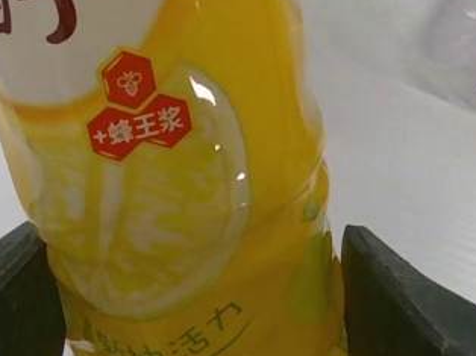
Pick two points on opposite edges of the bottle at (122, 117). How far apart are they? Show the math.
Physical span ~ 5.0 cm
Edge pixels: (2, 142), (306, 81)
Apparent span = sqrt((306 - 2)**2 + (142 - 81)**2) = 310 px
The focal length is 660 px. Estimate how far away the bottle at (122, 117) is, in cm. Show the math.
Distance = focal length * physical span / apparent span = 660 * 5.0 / 310 = 10.6 cm
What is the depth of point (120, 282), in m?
0.108
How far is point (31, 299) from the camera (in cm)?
11.5
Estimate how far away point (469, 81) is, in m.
0.257
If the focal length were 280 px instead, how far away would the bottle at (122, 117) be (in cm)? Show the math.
Distance = focal length * physical span / apparent span = 280 * 5.0 / 310 = 4.5 cm
